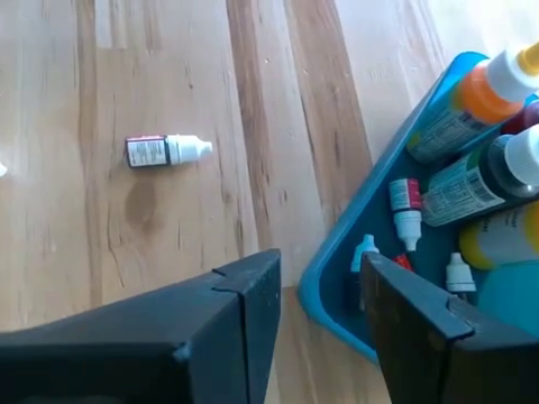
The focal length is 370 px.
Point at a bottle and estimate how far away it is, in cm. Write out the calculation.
Position in the image: (484, 99)
Edges: (475, 66), (513, 115)
Apparent span = √((513 - 475)² + (115 - 66)²) = 62 px
Actual span ≈ 3.3 cm
Distance from the camera = focal length · actual span / apparent span = 370 · 3.3 / 62 = 19.7 cm
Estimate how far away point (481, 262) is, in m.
0.24
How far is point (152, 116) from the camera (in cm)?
23.0
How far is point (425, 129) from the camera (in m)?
0.24
